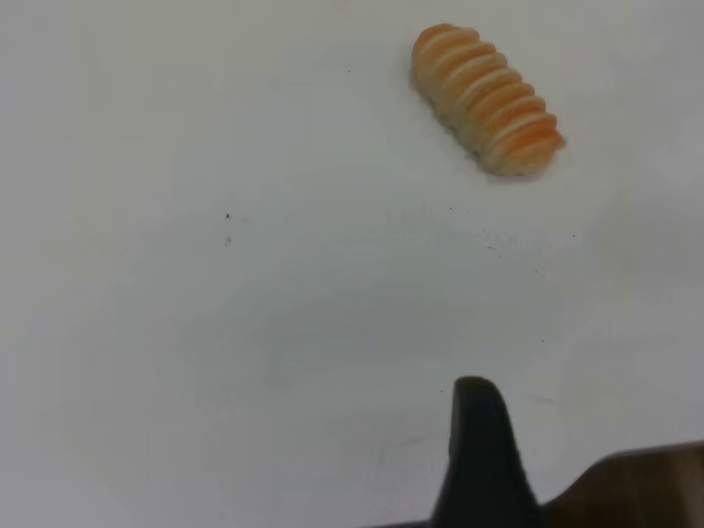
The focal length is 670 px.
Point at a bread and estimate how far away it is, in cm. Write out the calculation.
Position in the image: (495, 112)
Endpoints: (453, 128), (516, 71)
Size in the image = √((516 - 453)² + (128 - 71)²) = 85 px
Real size ≈ 6.0 cm
Distance from the camera = focal length · real size / size in the image = 670 · 6.0 / 85 = 47.3 cm
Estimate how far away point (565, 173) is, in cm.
50.0
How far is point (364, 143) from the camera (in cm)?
51.9
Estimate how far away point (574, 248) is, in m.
0.472
